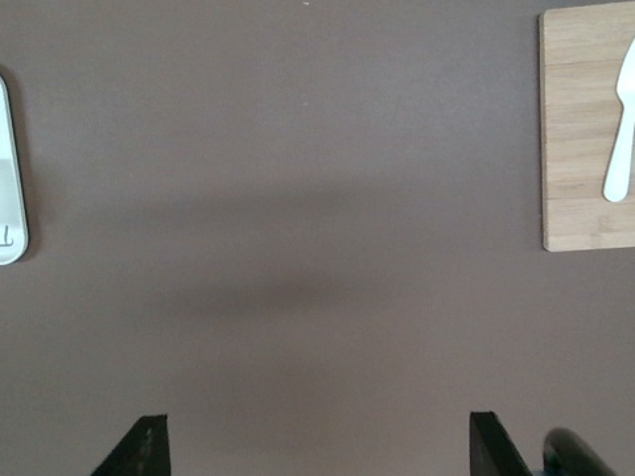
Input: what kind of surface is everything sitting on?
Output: Plain grey-brown tabletop
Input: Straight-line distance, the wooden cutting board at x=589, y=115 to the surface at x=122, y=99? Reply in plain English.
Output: Roughly 481 mm in a straight line.
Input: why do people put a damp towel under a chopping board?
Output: It stops the board from sliding around while you cut.
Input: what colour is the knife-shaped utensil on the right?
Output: White
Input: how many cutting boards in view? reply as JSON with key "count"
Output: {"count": 1}
